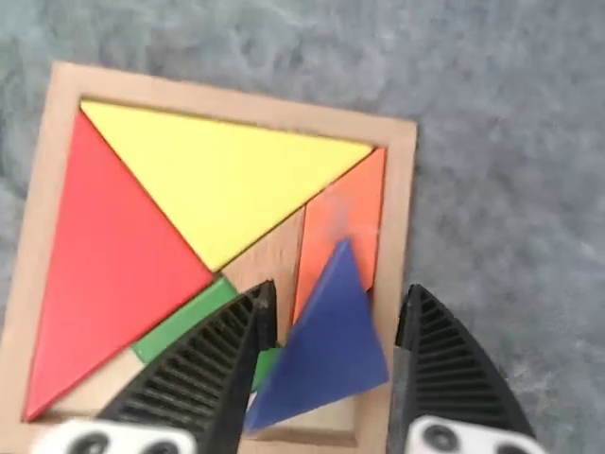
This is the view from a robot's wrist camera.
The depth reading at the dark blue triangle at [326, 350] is 138 mm.
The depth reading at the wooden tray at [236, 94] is 150 mm.
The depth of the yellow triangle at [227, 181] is 147 mm.
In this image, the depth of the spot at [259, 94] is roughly 157 mm.
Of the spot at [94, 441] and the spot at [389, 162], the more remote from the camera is the spot at [389, 162].
